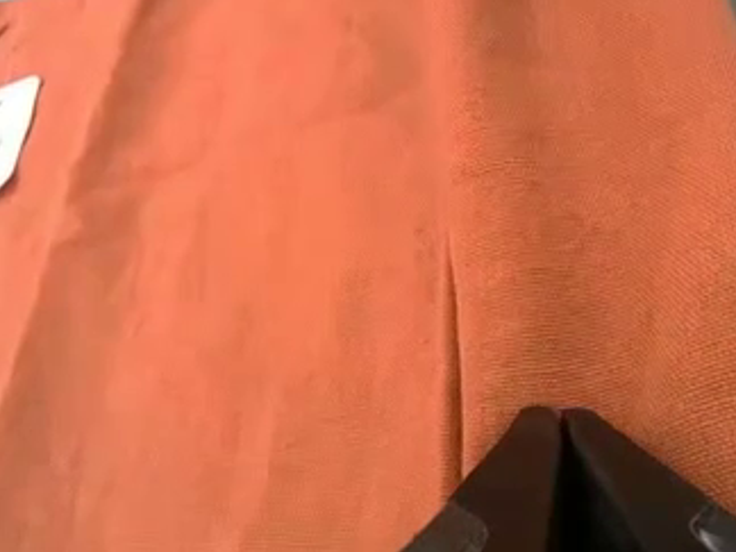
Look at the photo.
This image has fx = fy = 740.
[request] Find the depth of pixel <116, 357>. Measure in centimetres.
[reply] 17.7
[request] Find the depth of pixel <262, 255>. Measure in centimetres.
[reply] 16.3
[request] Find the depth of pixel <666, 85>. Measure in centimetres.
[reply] 11.8
